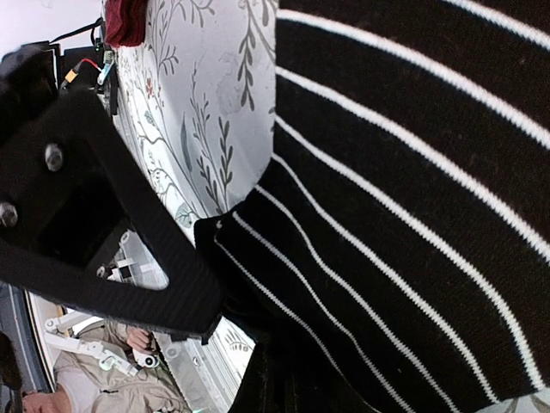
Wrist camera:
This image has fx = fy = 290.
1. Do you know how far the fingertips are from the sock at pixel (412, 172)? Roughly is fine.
3 inches
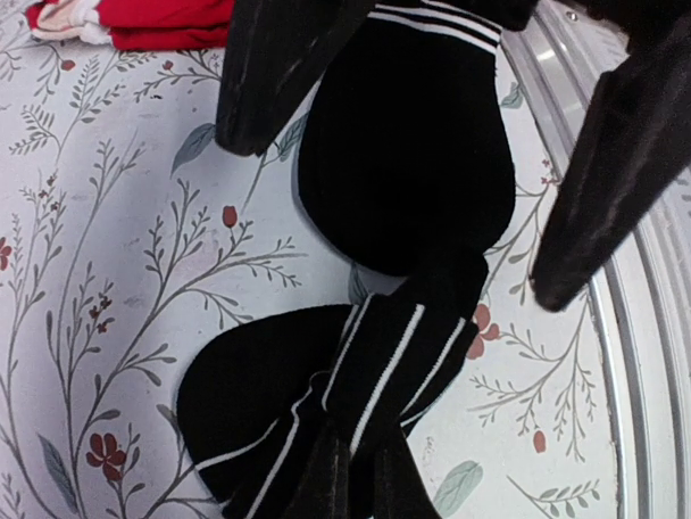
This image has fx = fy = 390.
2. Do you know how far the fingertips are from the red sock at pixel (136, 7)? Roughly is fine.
8 inches
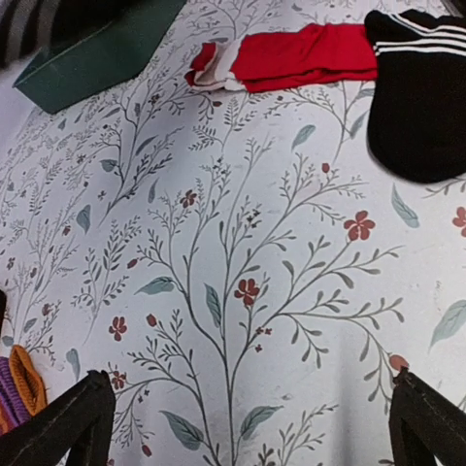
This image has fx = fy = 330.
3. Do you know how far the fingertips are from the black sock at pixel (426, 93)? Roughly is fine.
8 inches
